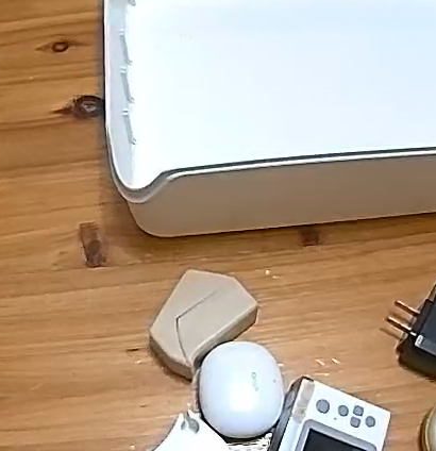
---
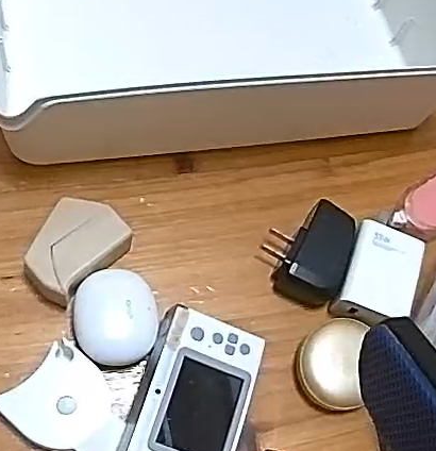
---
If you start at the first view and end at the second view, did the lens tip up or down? Down
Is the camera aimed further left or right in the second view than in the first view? Right
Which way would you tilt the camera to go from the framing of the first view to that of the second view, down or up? Down
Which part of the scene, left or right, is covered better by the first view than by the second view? Left
